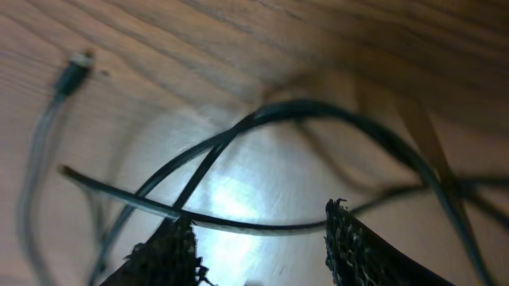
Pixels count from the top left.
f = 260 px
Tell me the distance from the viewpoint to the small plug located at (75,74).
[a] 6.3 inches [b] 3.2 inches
a
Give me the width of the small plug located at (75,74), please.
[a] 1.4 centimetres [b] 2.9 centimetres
a
